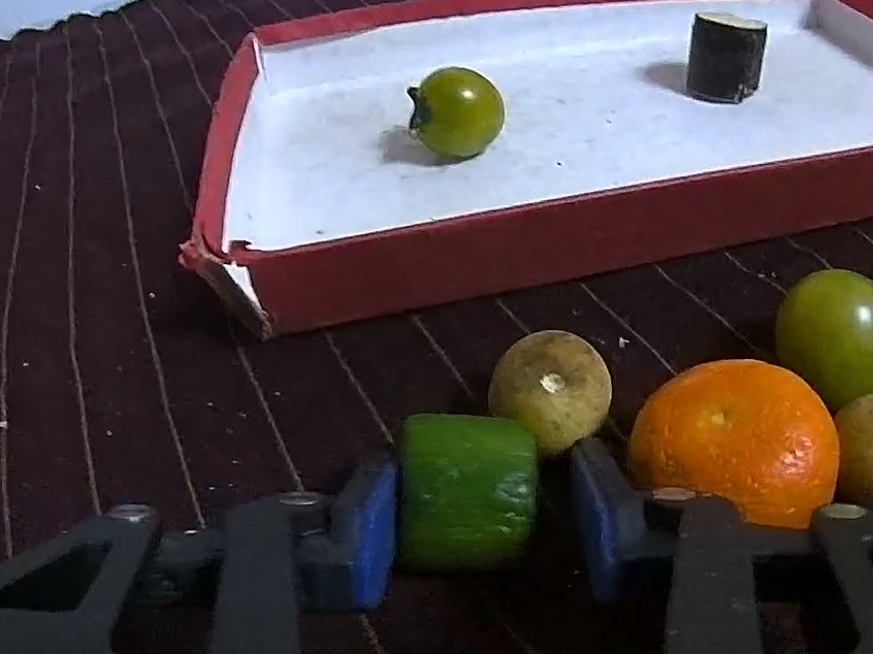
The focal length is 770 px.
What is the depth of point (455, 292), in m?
0.21
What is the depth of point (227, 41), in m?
0.44
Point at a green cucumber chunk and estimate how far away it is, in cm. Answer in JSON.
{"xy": [467, 491], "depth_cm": 13.2}
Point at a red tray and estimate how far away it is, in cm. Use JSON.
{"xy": [700, 220], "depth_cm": 22.1}
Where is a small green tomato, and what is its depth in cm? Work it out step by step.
Location: (456, 111)
Edges: (455, 66), (458, 161)
Size in pixels = sqrt((458 - 455)^2 + (161 - 66)^2) = 95 px
Real size: about 3.5 cm
Depth = focal length * real size / size in pixels = 770 * 3.5 / 95 = 28.4 cm
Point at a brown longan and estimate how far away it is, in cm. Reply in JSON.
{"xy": [551, 390], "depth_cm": 16.2}
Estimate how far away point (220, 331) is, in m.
0.22
